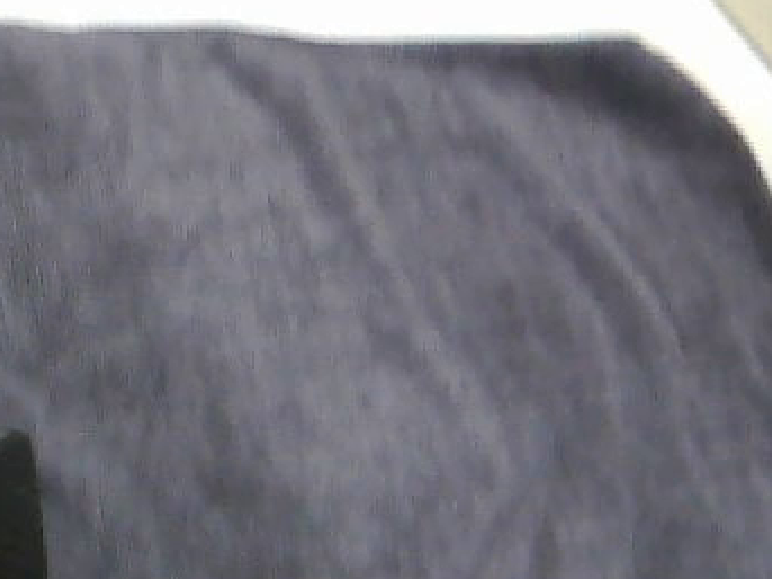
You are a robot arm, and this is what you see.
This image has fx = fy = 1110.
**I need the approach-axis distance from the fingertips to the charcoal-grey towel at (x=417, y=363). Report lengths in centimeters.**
20.8

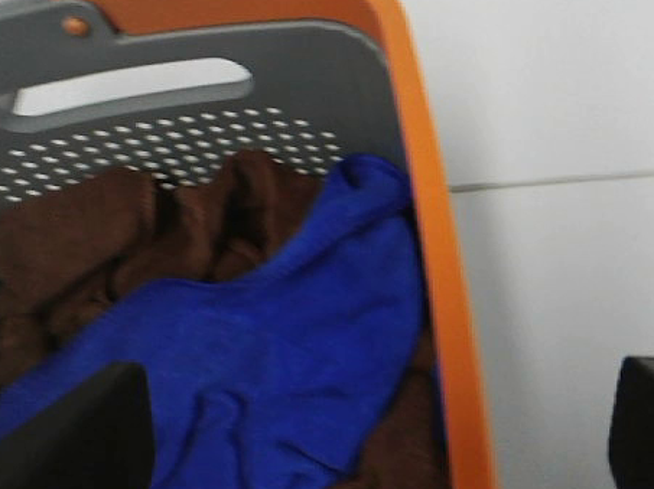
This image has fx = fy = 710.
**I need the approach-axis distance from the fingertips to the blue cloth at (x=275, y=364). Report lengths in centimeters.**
19.1

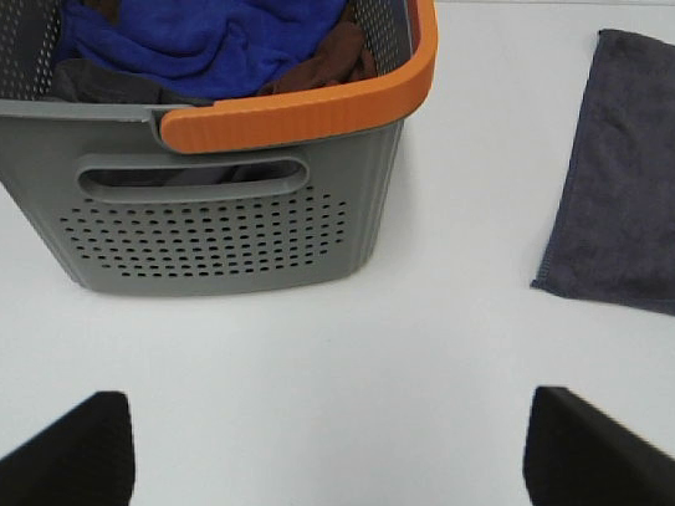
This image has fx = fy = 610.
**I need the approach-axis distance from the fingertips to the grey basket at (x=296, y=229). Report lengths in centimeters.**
26.8

